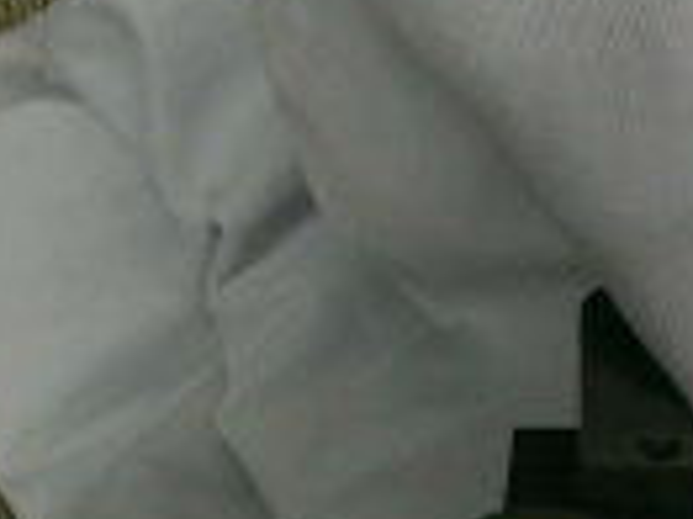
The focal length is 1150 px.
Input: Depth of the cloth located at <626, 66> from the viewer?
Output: 3.6 in
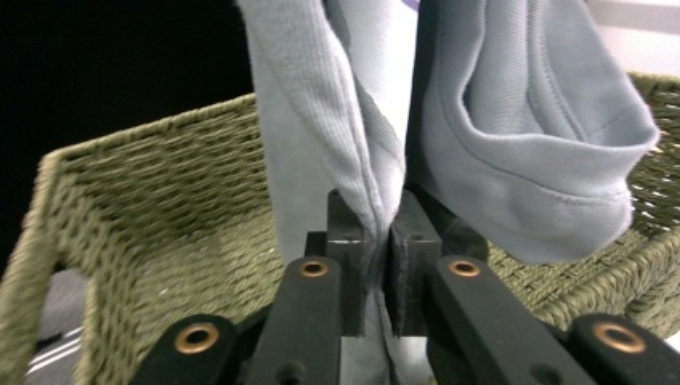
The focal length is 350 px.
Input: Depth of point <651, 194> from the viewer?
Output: 9.5 in
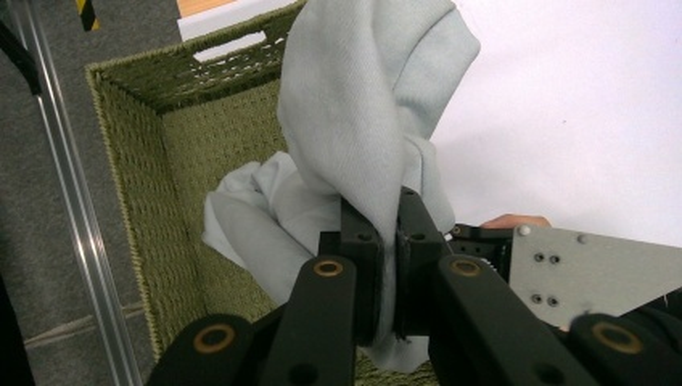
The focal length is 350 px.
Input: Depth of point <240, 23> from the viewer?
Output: 13.0 in
